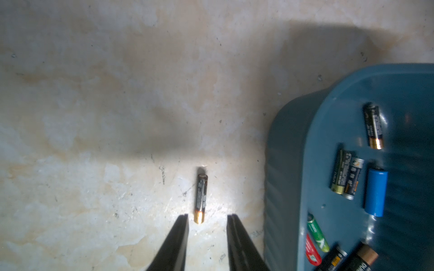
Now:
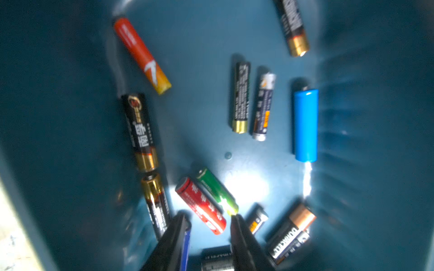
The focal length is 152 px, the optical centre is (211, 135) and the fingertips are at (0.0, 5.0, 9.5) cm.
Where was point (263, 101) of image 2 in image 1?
[355, 175]
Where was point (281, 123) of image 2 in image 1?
[359, 187]
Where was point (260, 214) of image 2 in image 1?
[340, 250]
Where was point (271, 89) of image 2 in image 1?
[361, 168]
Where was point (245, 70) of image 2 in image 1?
[350, 156]
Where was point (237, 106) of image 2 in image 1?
[340, 176]
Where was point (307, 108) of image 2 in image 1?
[380, 182]
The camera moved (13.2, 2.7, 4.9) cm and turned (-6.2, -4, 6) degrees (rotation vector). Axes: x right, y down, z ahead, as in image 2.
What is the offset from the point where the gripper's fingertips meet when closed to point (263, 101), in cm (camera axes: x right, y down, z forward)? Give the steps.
Match in image 1: (355, 175)
Lens distortion: small
Corrected for the turn = (355, 175) rotated by (6.2, 4, -6) degrees = (377, 144)
Disparity in x = 377 - 263 = 114 px
Pixels from centre = 377 - 211 = 166 px
Depth = (focal length * move right - pixels from centre * move ahead) / disparity = (152 * 13.2 - 166 * 4.9) / 114 = (2006.4 - 813.4) / 114 = 1193 / 114 = 10.5 cm
Right of the camera = (x - centre x) * depth / focal length = (263 - 211) * 10.5 / 152 = 3.6 cm
Down from the camera = (y - centre y) * depth / focal length = (101 - 135) * 10.5 / 152 = -2.3 cm
From the fingertips = (right, down, depth) - fingertips = (3.6, -2.3, 10.5) - (0.0, 5.0, 9.5) = (3.6, -7.3, 1.0) cm
Between the fingers? no
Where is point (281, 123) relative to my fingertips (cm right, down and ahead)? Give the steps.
Match in image 1: (359, 187)
Lens distortion: small
Corrected for the turn = (359, 187) rotated by (6.2, 4, -6) degrees = (381, 156)
Disparity in x = 381 - 281 = 100 px
Pixels from centre = 381 - 211 = 170 px
Depth = (focal length * move right - pixels from centre * move ahead) / disparity = (152 * 13.2 - 170 * 4.9) / 100 = (2006.4 - 833) / 100 = 1173.4 / 100 = 11.7 cm
Right of the camera = (x - centre x) * depth / focal length = (281 - 211) * 11.7 / 152 = 5.4 cm
Down from the camera = (y - centre y) * depth / focal length = (123 - 135) * 11.7 / 152 = -0.9 cm
From the fingertips = (right, down, depth) - fingertips = (5.4, -0.9, 11.7) - (0.0, 5.0, 9.5) = (5.4, -5.9, 2.2) cm
Between the fingers? no
